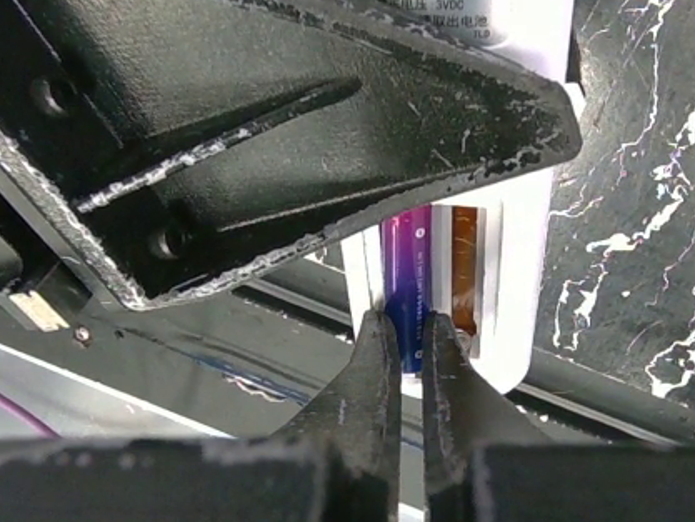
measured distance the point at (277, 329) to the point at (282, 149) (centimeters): 30
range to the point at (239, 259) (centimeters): 12
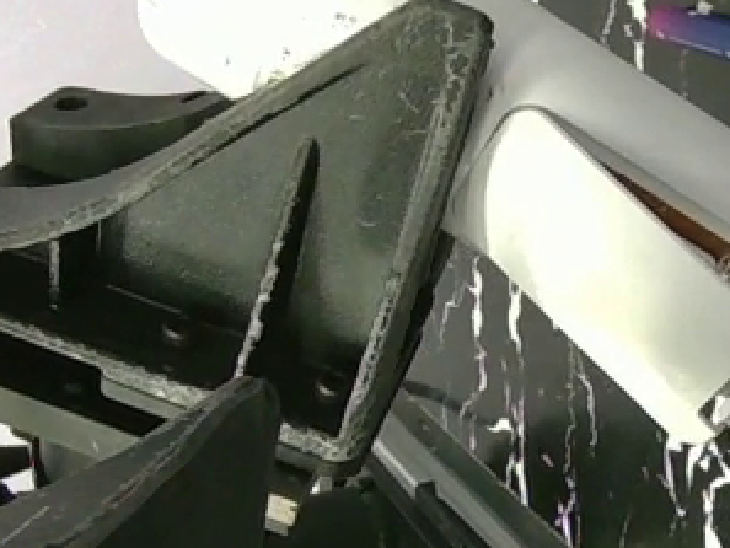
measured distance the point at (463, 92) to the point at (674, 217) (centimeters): 4
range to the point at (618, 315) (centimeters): 16
